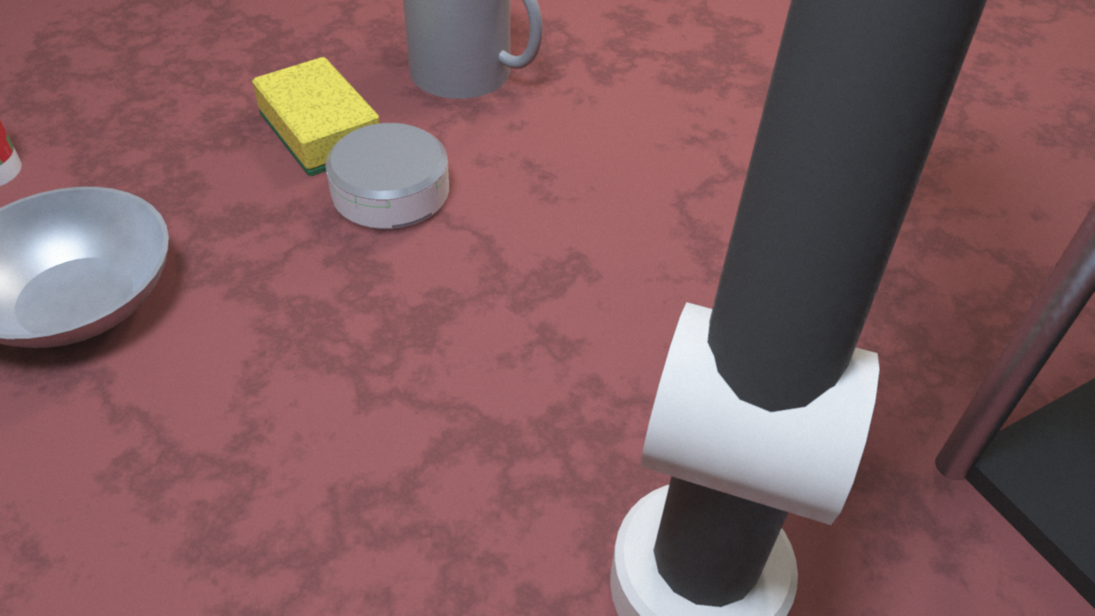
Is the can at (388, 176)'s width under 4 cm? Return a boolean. false
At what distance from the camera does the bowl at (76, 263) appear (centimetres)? around 60.2 cm
